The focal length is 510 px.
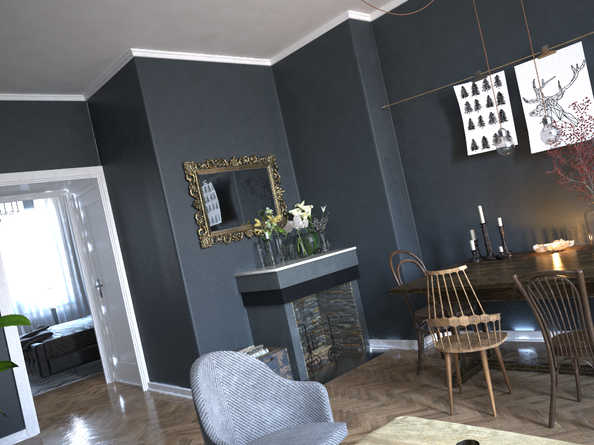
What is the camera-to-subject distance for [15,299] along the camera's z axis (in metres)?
8.50

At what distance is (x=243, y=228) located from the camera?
474cm

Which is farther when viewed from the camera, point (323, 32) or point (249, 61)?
point (249, 61)

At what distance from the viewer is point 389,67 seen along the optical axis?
4.60m

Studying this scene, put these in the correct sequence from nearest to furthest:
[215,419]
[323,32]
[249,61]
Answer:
[215,419], [323,32], [249,61]

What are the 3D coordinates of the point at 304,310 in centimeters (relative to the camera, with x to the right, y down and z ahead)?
(7, 79, 507)

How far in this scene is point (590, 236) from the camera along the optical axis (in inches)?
131

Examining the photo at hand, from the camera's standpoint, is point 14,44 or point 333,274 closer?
point 14,44

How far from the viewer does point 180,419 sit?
13.0 ft

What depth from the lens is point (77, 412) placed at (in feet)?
15.9

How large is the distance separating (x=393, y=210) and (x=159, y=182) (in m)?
2.03

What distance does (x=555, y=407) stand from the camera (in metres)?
2.58

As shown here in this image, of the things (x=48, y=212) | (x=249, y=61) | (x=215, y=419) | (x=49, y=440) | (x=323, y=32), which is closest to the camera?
(x=215, y=419)

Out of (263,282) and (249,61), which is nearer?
(263,282)

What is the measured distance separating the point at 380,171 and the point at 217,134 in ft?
5.02

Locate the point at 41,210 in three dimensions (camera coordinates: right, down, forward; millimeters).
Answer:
(-4467, -362, 8992)

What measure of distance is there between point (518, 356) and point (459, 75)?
2.22m

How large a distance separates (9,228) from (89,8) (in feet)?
20.8

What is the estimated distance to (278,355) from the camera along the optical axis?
4.10 metres

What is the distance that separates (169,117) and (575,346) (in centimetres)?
348

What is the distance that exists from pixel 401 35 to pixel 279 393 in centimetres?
341

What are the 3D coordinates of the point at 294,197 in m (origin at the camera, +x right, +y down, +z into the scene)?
(-0.03, -0.34, 5.25)

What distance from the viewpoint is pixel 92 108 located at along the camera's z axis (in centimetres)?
505
